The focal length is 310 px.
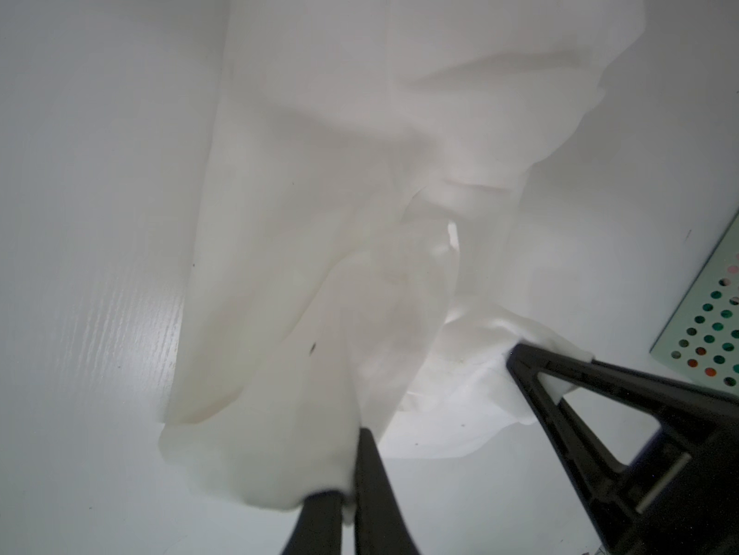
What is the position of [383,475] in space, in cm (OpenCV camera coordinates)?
(0.3, 4.4, 7.6)

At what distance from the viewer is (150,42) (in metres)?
0.14

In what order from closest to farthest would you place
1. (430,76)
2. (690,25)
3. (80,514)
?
1. (430,76)
2. (80,514)
3. (690,25)

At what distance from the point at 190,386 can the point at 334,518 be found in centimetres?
17.9

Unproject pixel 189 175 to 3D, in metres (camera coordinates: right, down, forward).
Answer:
(-0.098, -0.052, 0.161)

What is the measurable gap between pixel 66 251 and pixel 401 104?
19.8cm

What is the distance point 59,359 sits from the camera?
0.17 metres

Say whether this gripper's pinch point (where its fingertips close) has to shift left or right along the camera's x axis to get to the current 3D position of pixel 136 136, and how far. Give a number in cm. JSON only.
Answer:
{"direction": "left", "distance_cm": 11.1}

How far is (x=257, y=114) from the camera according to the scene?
0.16 meters

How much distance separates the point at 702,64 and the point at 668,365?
29.2 cm

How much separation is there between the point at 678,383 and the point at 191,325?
0.796 feet

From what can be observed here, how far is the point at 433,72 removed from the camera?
0.18 m

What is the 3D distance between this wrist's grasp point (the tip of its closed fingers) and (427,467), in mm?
267

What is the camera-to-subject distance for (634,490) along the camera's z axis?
141 millimetres

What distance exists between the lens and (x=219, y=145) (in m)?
0.16

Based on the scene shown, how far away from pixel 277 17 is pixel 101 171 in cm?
11.5

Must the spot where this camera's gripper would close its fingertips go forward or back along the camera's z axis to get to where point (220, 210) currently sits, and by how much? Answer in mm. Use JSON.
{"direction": "forward", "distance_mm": 76}

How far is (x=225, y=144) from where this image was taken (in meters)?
0.16

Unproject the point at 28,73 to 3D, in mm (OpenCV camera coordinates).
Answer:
(-152, -85, 126)

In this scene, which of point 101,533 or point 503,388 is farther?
point 101,533

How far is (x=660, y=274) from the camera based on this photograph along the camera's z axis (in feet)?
1.11

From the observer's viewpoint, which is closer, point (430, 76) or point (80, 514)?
point (430, 76)

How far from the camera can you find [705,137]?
0.29 m

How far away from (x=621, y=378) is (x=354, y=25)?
8.08 inches

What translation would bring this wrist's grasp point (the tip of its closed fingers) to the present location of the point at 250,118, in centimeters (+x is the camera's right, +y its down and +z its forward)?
(-5.8, -12.8, 6.5)

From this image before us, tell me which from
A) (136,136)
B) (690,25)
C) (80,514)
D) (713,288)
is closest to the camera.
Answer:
(136,136)

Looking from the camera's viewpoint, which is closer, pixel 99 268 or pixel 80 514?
pixel 99 268
